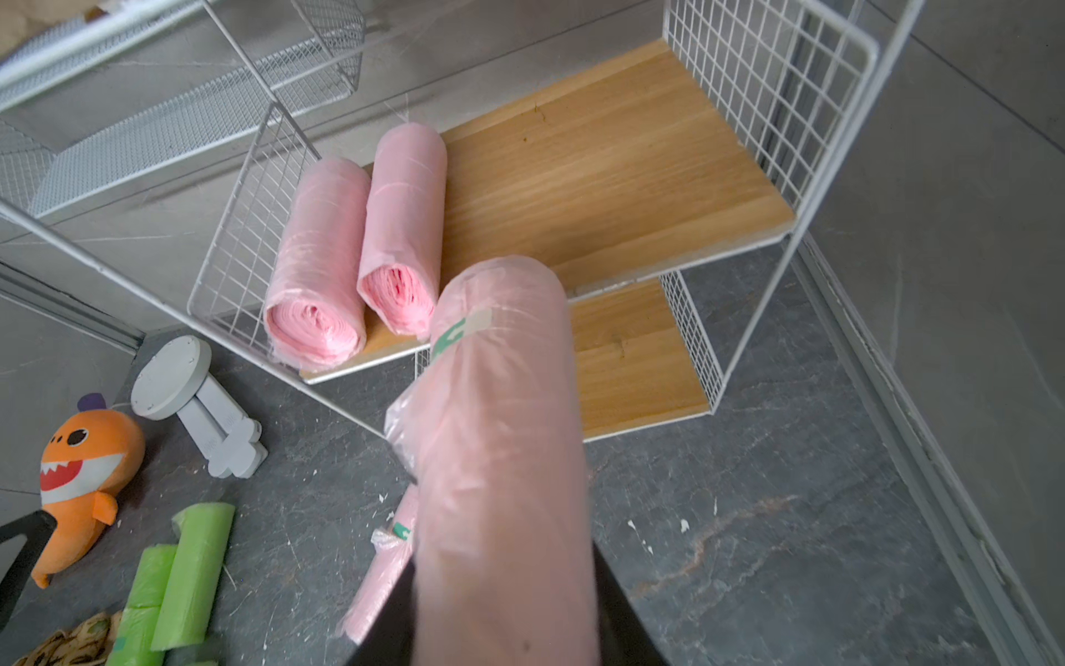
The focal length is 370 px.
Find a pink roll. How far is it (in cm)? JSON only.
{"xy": [405, 206], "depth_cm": 20.0}
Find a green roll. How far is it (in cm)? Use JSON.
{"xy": [205, 521], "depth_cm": 44.7}
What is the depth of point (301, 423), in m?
0.526
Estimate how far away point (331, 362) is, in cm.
22.5
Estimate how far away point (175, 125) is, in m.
0.370
